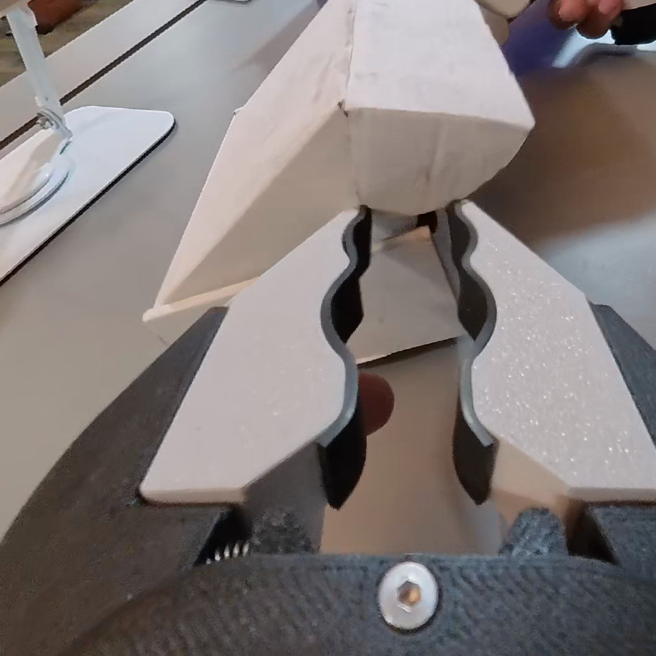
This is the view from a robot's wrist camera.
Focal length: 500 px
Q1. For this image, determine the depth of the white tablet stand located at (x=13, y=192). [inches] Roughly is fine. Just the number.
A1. 16

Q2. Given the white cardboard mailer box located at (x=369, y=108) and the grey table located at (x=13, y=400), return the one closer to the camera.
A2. white cardboard mailer box

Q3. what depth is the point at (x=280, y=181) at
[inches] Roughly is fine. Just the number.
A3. 6

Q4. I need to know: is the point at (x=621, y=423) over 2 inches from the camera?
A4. yes

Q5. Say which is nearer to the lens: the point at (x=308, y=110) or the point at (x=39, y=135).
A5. point at (x=308, y=110)

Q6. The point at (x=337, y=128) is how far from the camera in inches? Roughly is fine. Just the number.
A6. 5

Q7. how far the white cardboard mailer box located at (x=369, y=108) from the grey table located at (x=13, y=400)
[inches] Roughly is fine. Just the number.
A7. 10

